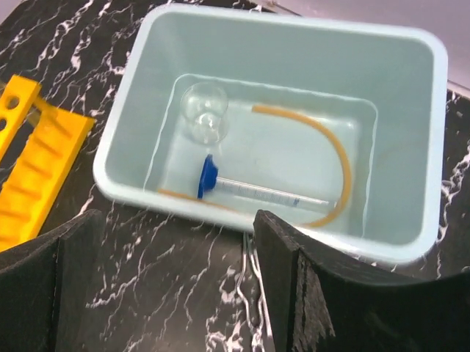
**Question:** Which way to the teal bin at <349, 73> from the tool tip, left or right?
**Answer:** right

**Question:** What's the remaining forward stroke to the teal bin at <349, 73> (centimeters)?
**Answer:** 22.9 cm

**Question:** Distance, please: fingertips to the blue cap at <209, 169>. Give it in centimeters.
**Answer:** 23.7 cm

